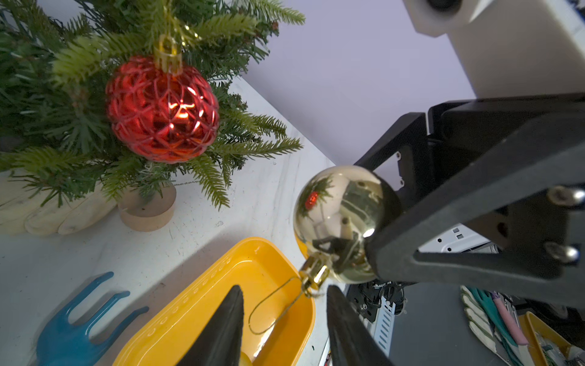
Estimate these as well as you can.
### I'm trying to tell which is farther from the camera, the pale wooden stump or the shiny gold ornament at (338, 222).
pale wooden stump

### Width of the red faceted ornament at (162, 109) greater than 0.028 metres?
Yep

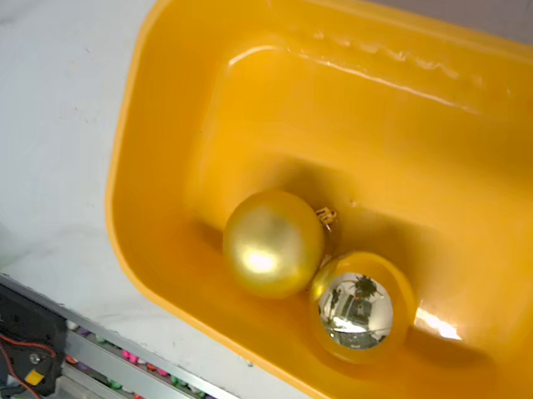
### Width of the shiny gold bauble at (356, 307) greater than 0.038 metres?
Yep

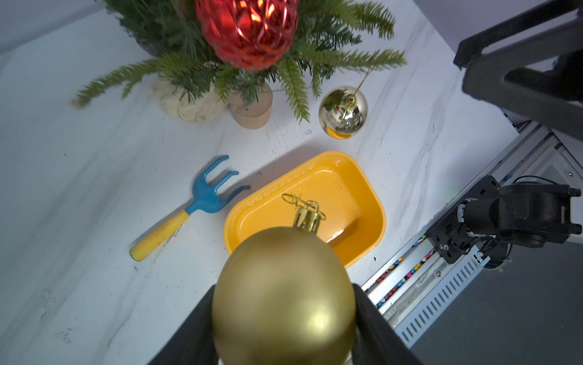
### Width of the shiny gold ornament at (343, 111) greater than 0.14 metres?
Nope

